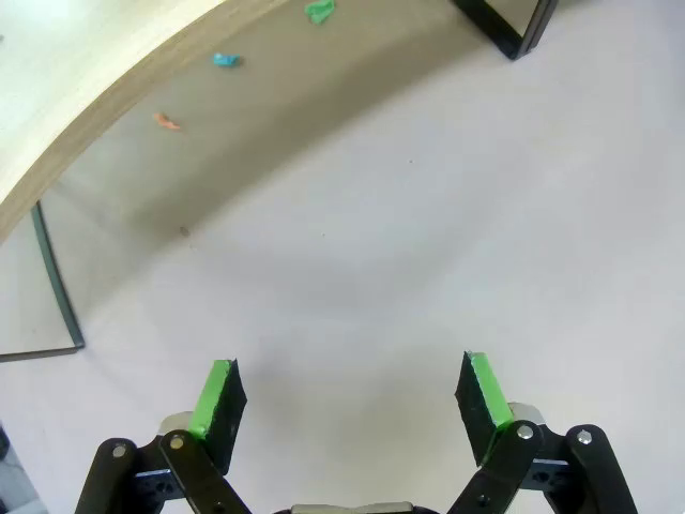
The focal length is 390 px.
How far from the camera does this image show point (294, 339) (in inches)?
9.52

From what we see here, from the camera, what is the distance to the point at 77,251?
270 mm

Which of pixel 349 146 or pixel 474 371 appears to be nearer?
pixel 474 371

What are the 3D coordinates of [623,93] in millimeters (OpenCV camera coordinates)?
(218, -131, 224)

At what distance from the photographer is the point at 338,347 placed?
0.782 feet

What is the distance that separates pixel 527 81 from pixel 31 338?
46.5 centimetres

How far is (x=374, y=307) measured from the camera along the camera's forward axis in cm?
23.7

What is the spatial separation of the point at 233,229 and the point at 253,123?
7.6 centimetres

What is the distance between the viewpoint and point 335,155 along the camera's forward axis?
0.811ft

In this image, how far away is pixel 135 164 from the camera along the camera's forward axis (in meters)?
0.268

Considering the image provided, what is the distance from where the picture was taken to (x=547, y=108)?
232 mm

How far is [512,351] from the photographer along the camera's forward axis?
0.225m

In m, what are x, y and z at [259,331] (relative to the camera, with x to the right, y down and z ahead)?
(-0.054, 0.044, 0.245)

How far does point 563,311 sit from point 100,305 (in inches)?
13.19

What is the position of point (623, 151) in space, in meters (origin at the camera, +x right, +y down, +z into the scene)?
(0.205, -0.081, 0.222)

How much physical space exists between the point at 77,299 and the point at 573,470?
0.336 metres

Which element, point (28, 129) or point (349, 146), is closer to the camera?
point (28, 129)

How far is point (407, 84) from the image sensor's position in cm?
24.5

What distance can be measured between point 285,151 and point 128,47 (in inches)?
6.32

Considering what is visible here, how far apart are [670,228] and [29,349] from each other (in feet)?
1.801
